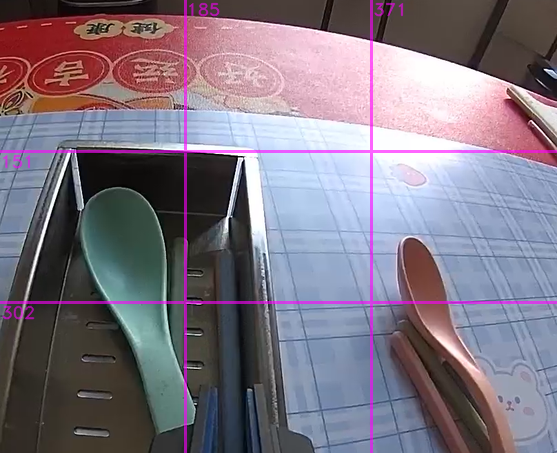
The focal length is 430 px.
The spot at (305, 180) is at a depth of 27 cm.
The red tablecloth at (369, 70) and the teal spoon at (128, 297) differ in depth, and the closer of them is the teal spoon.
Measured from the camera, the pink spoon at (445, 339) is 19 cm away.
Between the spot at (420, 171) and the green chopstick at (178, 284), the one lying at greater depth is the spot at (420, 171).
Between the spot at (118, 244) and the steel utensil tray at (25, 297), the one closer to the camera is the steel utensil tray at (25, 297).
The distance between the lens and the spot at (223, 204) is 22 cm.
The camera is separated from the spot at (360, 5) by 110 cm.
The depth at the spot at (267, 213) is 24 cm.
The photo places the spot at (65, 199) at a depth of 18 cm.
